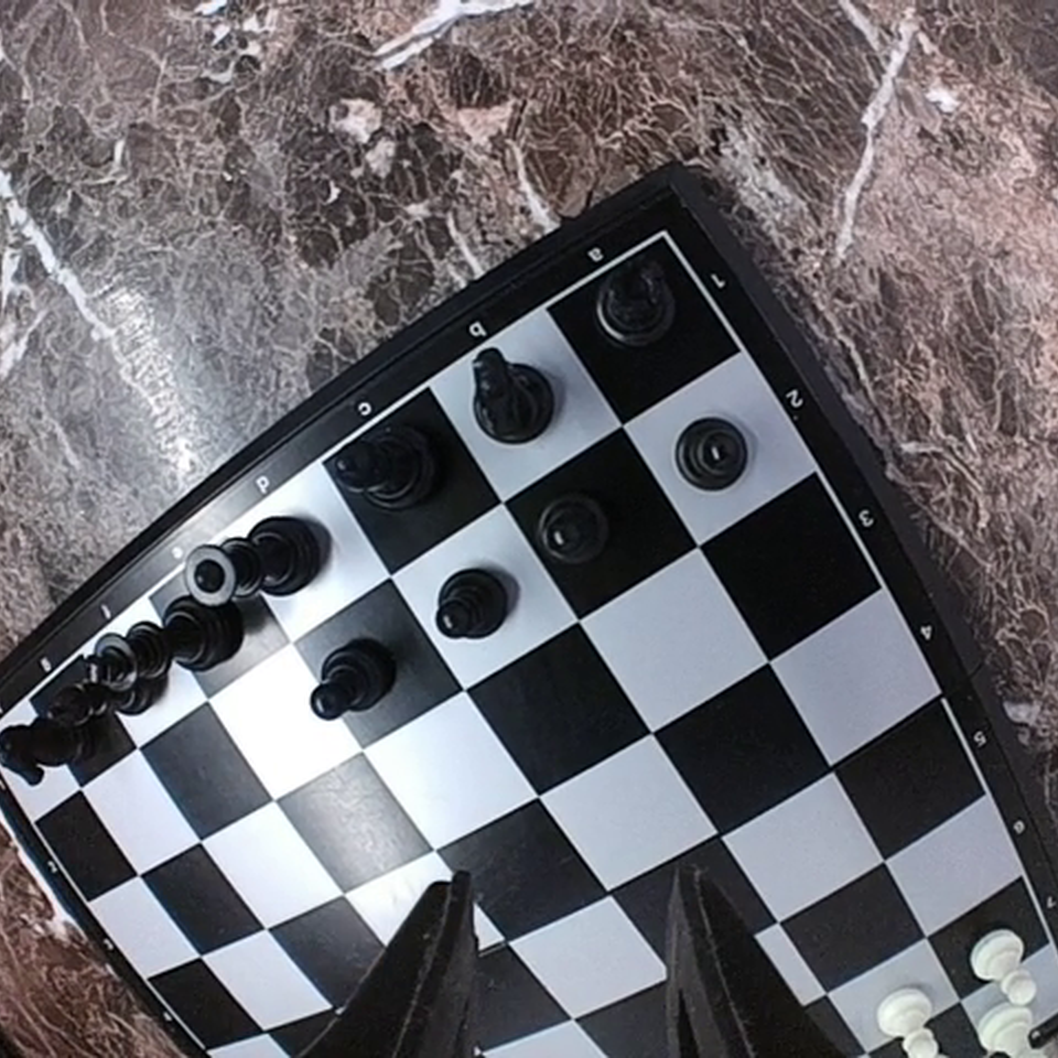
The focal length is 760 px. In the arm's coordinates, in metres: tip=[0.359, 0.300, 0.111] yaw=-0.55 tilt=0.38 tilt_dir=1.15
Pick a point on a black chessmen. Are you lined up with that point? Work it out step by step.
Black chessmen: at (514, 402)
Where the gripper would land: (592, 732)
Offset right in the image ≈ -0.014 m
Offset up in the image ≈ 0.075 m
Image right, in the arm's axes = (cos(yaw), sin(yaw)) = (cos(-0.55), sin(-0.55)) = (0.853, -0.523)
Image up, in the arm's axes = (-sin(yaw), cos(yaw)) = (0.523, 0.853)
Move = offset right · image right + offset up · image up = -0.014 · (0.853, -0.523) + 0.075 · (0.523, 0.853) = (0.027, 0.071) m
Target = tip + move = (0.359, 0.300) + (0.027, 0.071) = (0.386, 0.371) m
Distance to move = √(0.027² + 0.071²) = 0.076 m
Lined up (within 0.02 m)? 0.076 ≥ 0.02, so no
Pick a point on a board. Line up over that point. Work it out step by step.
Board: at (746, 695)
Where the gripper would land: (592, 732)
Offset right in the image ≈ 0.036 m
Offset up in the image ≈ 0.009 m
Image right, in the arm's axes = (cos(yaw), sin(yaw)) = (cos(-0.55), sin(-0.55)) = (0.853, -0.523)
Image up, in the arm's axes = (-sin(yaw), cos(yaw)) = (0.523, 0.853)
Move = offset right · image right + offset up · image up = 0.036 · (0.853, -0.523) + 0.009 · (0.523, 0.853) = (0.035, -0.011) m
Target = tip + move = (0.359, 0.300) + (0.035, -0.011) = (0.394, 0.289) m
Distance to move = √(0.035² + (-0.011)²) = 0.037 m
Lined up before the move (within 0.02 m)? 0.037 ≥ 0.02, so no
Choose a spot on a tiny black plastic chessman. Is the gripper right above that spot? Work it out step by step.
Tiny black plastic chessman: at (631, 298)
Where the gripper would land: (592, 732)
Offset right in the image ≈ 0.010 m
Offset up in the image ≈ 0.097 m
Image right, in the arm's axes = (cos(yaw), sin(yaw)) = (cos(-0.55), sin(-0.55)) = (0.853, -0.523)
Image up, in the arm's axes = (-sin(yaw), cos(yaw)) = (0.523, 0.853)
Move = offset right · image right + offset up · image up = 0.010 · (0.853, -0.523) + 0.097 · (0.523, 0.853) = (0.059, 0.078) m
Target = tip + move = (0.359, 0.300) + (0.059, 0.078) = (0.418, 0.378) m
Distance to move = √(0.059² + 0.078²) = 0.098 m
Lined up (within 0.02 m)? 0.098 ≥ 0.02, so no
